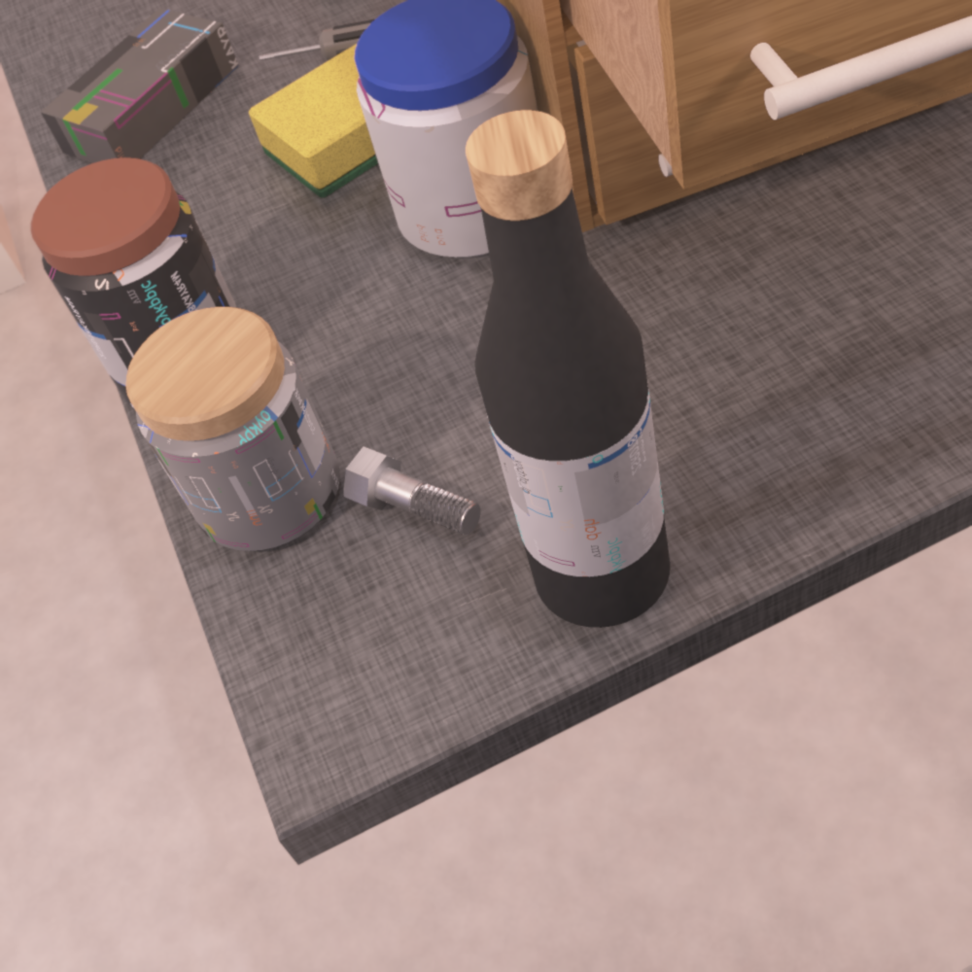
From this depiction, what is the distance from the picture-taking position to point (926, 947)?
1.269 m

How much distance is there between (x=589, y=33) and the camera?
578 mm

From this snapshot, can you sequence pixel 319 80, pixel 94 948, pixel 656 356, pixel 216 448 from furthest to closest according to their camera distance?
pixel 94 948 → pixel 319 80 → pixel 656 356 → pixel 216 448

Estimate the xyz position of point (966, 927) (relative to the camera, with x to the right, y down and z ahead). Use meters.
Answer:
(0.478, 0.439, 1.273)

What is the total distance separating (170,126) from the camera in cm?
82.0

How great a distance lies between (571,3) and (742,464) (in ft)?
0.743

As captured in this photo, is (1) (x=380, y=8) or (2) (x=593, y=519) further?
(1) (x=380, y=8)

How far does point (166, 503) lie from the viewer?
63.0cm

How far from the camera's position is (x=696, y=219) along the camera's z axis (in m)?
0.683

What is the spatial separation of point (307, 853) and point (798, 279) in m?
0.363

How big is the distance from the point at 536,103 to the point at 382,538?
24.6 centimetres

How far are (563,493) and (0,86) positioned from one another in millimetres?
2448

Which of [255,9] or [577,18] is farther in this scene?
[255,9]

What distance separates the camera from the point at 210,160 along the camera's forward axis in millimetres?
794

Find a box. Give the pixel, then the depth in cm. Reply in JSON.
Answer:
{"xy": [141, 87], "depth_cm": 79.7}

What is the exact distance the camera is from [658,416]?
60.6 centimetres

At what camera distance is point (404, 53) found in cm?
62.9

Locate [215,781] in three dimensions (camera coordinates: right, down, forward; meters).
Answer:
(-0.323, 0.352, 1.526)

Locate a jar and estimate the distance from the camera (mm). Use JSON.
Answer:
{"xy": [124, 257], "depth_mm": 579}
